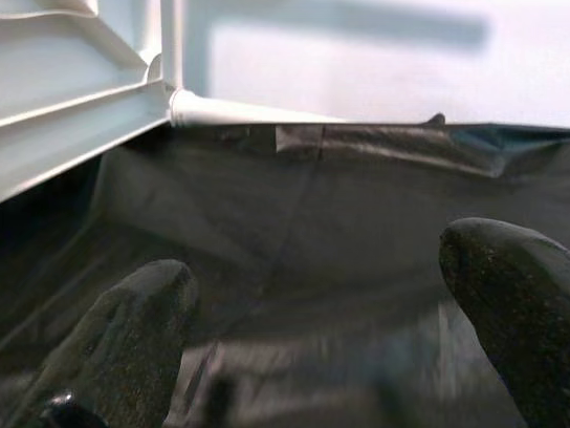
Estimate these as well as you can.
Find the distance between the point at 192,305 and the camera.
9.7 cm.

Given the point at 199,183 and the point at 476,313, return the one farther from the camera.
The point at 199,183.

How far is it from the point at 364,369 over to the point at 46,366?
14.6 cm.

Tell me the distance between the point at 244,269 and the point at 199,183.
13.8 cm.

